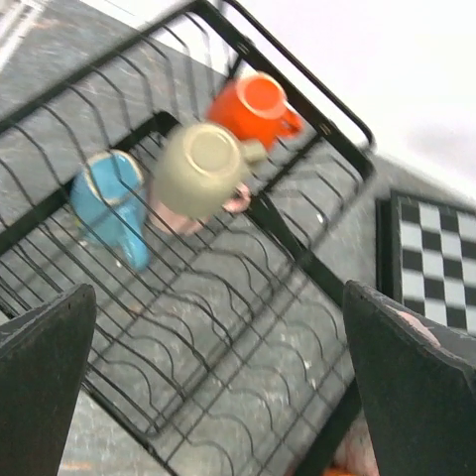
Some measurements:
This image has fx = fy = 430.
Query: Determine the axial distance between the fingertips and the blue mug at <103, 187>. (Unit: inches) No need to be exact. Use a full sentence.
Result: The axial distance from the jaws to the blue mug at <103, 187> is 8 in.
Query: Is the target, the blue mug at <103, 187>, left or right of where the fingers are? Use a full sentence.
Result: To reach the blue mug at <103, 187>, the hand has to go left.
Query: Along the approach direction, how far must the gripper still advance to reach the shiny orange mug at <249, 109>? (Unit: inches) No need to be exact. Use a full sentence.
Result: The forward offset of the shiny orange mug at <249, 109> from the gripper's fingertips along the tool axis is 8 in.
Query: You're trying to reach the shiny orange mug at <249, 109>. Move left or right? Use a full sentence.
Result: The shiny orange mug at <249, 109> is positioned to the gripper's right.
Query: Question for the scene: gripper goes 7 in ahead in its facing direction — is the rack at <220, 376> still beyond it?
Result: no
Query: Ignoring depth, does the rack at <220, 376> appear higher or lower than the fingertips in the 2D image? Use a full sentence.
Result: In the 2D image, the rack at <220, 376> appears lower than the fingertips.
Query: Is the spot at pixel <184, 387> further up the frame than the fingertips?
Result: No.
